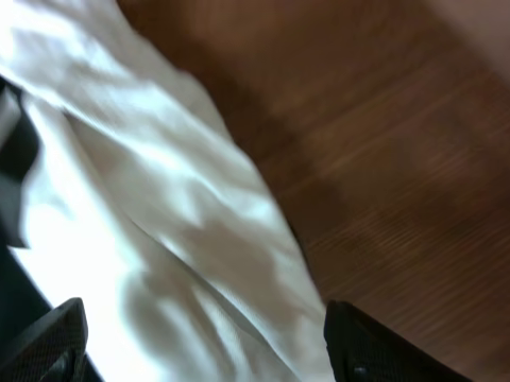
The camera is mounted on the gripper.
1. Find the gripper displacement, left-right and up-down in the camera view, that aligns it with the white cloth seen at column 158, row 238. Round it.
Translate 2 cm to the left and 1 cm up.
2. What is the distance between the camera and the white cloth? Round it.
Estimated at 12 cm.
